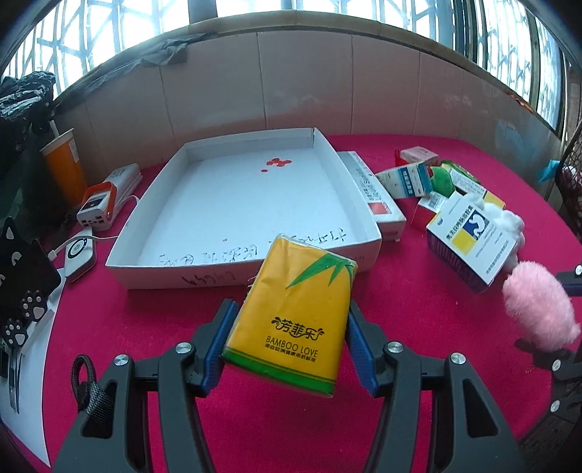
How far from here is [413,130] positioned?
46.8cm

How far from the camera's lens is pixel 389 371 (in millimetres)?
65

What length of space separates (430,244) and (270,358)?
0.187 meters

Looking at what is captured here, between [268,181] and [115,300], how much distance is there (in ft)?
0.804

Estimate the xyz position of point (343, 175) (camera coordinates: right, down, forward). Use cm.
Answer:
(6.6, -8.3, 25.3)

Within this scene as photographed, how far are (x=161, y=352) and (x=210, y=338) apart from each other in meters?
0.107

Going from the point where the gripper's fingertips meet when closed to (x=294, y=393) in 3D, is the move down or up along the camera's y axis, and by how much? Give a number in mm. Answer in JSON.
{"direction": "down", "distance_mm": 62}

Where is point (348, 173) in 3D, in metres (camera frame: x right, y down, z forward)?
(0.067, -0.081, 0.238)

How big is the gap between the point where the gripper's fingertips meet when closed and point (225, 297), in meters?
0.072

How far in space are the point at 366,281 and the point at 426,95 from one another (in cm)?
54.7

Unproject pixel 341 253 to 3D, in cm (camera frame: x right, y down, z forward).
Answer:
(3.9, 0.6, 16.3)

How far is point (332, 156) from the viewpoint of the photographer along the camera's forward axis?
0.287m

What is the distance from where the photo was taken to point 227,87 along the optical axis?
342mm

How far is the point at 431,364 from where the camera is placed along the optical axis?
63 mm

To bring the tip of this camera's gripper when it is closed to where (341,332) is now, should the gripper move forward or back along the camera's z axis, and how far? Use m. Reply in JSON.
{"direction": "back", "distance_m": 0.039}

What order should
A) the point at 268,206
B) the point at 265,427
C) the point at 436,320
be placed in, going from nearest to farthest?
the point at 265,427, the point at 436,320, the point at 268,206

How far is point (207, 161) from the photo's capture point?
380 millimetres

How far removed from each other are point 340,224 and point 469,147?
23.26 inches

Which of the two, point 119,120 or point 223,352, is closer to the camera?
point 223,352

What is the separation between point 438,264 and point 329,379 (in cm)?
17.5

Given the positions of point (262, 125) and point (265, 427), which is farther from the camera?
point (262, 125)

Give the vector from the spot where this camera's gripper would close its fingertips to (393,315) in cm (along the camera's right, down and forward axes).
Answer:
(8.4, 2.1, 2.7)

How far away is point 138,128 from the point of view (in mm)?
342

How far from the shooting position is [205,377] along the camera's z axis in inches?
2.49

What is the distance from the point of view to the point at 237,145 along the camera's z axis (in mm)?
378

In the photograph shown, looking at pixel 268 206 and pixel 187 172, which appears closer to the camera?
pixel 268 206

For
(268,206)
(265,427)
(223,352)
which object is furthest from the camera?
(268,206)
